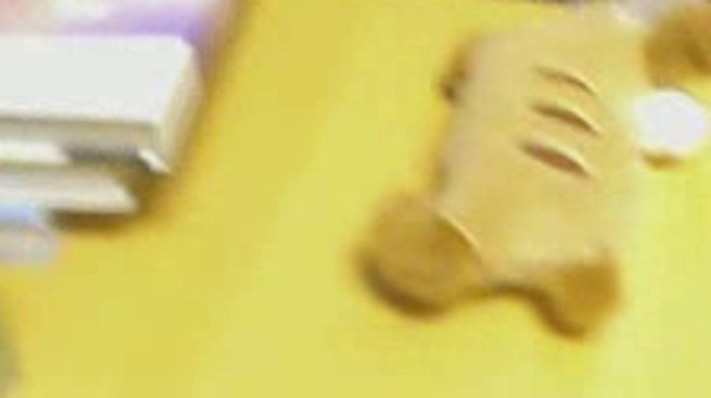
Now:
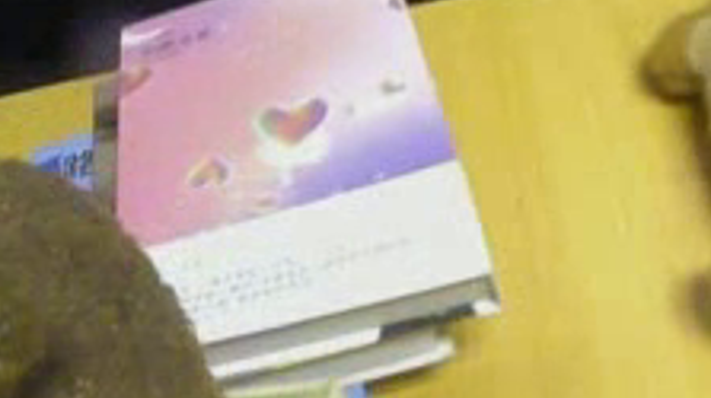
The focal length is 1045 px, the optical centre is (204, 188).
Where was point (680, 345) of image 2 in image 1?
[336, 284]
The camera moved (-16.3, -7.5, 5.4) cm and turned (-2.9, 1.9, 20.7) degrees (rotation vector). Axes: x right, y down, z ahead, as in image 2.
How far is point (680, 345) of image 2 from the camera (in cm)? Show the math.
Match in image 1: (336, 284)
Lens distortion: too large to triangulate
Depth ≈ 42.8 cm
